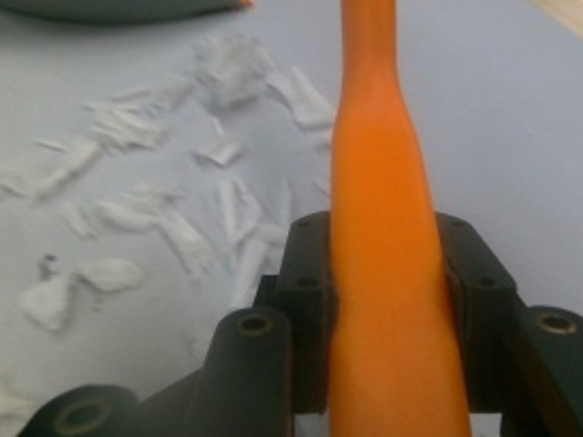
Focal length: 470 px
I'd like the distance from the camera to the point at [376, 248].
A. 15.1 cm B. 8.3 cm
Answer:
B
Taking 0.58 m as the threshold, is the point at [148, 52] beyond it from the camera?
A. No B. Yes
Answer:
A
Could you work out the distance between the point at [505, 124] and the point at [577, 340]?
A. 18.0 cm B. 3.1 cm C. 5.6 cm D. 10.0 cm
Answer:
A
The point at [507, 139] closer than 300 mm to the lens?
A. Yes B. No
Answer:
A
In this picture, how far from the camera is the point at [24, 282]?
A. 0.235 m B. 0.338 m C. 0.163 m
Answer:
C
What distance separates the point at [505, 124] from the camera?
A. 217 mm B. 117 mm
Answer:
A
